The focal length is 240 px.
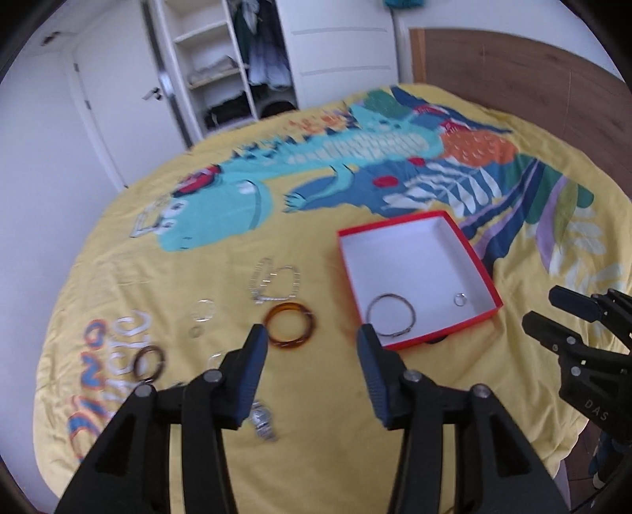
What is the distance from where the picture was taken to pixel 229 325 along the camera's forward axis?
0.355 meters

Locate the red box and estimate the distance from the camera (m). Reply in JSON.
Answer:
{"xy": [419, 277], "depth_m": 0.353}

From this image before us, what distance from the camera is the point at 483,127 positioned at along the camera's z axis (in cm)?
52.3

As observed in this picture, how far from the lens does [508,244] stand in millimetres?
342

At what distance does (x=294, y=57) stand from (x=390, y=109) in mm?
751

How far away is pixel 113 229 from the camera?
26.42 inches

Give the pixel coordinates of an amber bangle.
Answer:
(291, 324)

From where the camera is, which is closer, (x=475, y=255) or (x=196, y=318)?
(x=475, y=255)

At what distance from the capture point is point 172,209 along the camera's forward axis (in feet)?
2.072

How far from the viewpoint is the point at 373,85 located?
125.3cm

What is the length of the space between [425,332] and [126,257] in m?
0.705

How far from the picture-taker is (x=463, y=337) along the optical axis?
27.6 centimetres

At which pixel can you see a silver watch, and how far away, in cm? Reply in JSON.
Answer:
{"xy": [263, 423], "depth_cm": 25.2}

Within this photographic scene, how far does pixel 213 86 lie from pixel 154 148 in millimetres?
726

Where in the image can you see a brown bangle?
(148, 362)

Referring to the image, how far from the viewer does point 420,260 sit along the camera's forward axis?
1.220 ft

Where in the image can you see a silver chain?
(275, 281)

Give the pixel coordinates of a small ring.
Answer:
(459, 299)

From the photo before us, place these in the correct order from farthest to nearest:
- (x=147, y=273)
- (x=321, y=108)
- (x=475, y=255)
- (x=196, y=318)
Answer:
(x=321, y=108), (x=147, y=273), (x=196, y=318), (x=475, y=255)

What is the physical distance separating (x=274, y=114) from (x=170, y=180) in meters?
1.186

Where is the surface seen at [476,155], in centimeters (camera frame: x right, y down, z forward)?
(44.9, -30.3, 50.0)

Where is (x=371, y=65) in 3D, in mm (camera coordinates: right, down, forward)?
(386, -1313, 1150)

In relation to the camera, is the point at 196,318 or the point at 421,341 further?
the point at 196,318
